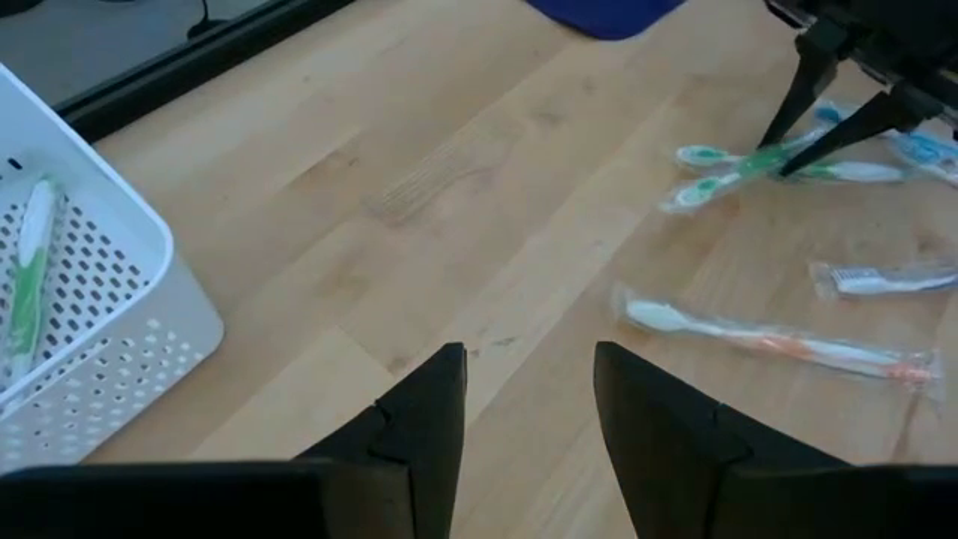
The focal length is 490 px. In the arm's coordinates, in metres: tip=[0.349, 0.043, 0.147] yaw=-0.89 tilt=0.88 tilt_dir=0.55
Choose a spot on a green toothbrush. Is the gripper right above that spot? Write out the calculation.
Green toothbrush: at (26, 277)
Where the gripper would land: (458, 464)
Gap right in the picture ≈ -0.231 m
Gap up in the picture ≈ 0.087 m
Picture right, in the arm's axes = (cos(yaw), sin(yaw)) = (cos(-0.89), sin(-0.89)) = (0.629, -0.777)
Picture up, in the arm's axes = (-sin(yaw), cos(yaw)) = (0.777, 0.629)
Move = gap right × picture right + gap up × picture up = -0.231 × (0.629, -0.777) + 0.087 × (0.777, 0.629) = (-0.078, 0.234) m
Target = tip + move = (0.349, 0.043) + (-0.078, 0.234) = (0.271, 0.277) m
Distance to move = √((-0.078)² + 0.234²) = 0.247 m
Lined up (within 0.02 m)? 0.247 ≥ 0.02, so no
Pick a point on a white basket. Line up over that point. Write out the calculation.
White basket: at (142, 321)
Where the gripper would land: (458, 464)
Gap right in the picture ≈ -0.132 m
Gap up in the picture ≈ 0.040 m
Picture right, in the arm's axes = (cos(yaw), sin(yaw)) = (cos(-0.89), sin(-0.89)) = (0.629, -0.777)
Picture up, in the arm's axes = (-sin(yaw), cos(yaw)) = (0.777, 0.629)
Move = gap right × picture right + gap up × picture up = -0.132 × (0.629, -0.777) + 0.040 × (0.777, 0.629) = (-0.052, 0.128) m
Target = tip + move = (0.349, 0.043) + (-0.052, 0.128) = (0.297, 0.171) m
Distance to move = √((-0.052)² + 0.128²) = 0.138 m
Lined up before the move (within 0.02 m)? 0.138 ≥ 0.02, so no
